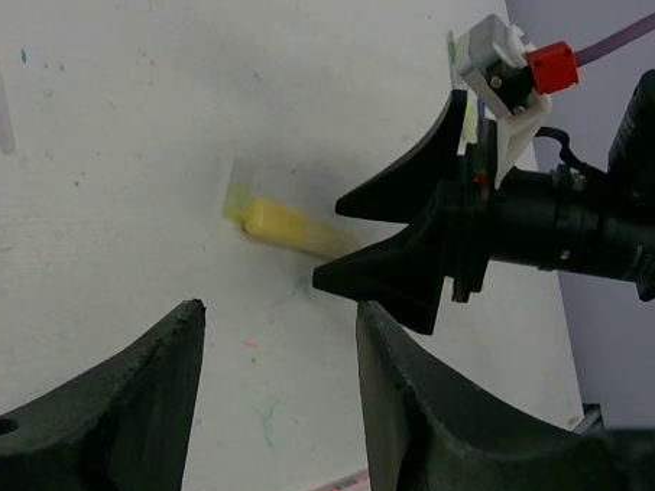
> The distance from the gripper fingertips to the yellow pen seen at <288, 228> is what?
~8.3 in
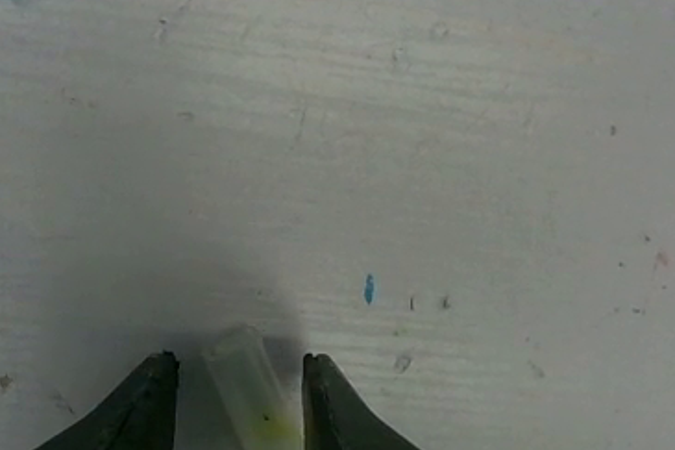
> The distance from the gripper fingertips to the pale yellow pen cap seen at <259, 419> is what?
~0.6 in
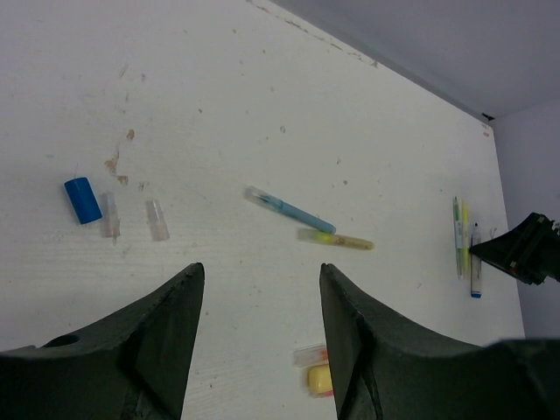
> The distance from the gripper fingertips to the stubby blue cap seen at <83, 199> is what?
~6.3 in
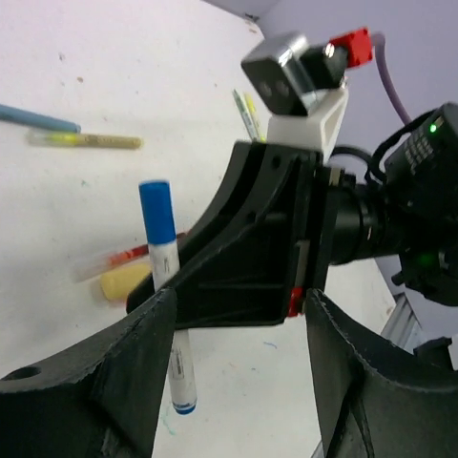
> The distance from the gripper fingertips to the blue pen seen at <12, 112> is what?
~11.4 in
